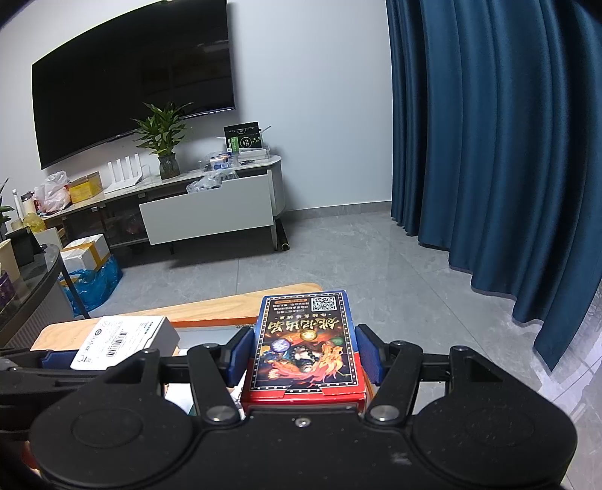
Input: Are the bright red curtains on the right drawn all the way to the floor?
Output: The curtains on the right are blue, not red, and they hang down to the floor.
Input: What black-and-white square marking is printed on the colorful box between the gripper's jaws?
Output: It has a QR code printed on it.
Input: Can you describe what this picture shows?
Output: A black gripper is positioned around a colorful box at a wooden-edged table, in a room with a wall-mounted TV, a low cabinet and long curtains.
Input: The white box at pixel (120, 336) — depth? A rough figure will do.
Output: 163 millimetres
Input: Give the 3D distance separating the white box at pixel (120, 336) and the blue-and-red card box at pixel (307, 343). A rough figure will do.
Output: 134 millimetres
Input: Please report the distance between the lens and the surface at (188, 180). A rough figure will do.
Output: 1195 millimetres
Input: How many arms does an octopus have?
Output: Eight arms
